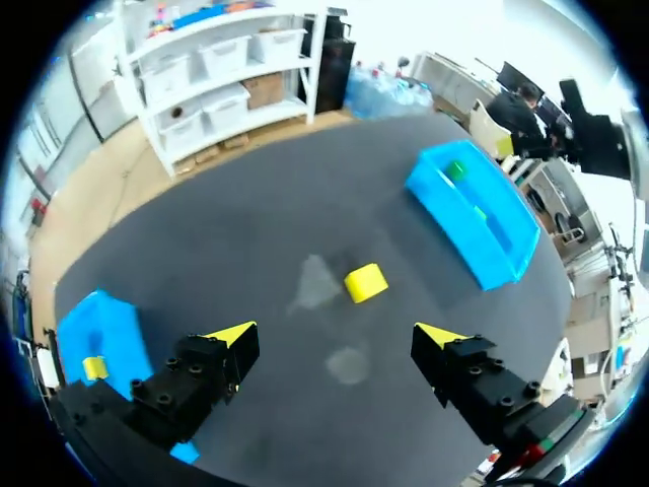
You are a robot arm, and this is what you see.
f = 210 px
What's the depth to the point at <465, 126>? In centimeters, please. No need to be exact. Approximately 133 centimeters.
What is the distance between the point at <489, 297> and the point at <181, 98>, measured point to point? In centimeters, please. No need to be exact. Approximately 151 centimeters.
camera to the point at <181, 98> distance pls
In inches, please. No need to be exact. Approximately 29 inches.
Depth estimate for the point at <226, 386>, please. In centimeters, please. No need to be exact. Approximately 7 centimeters.
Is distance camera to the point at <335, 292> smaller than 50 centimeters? Yes.
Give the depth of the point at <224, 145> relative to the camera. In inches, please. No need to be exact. Approximately 49 inches.
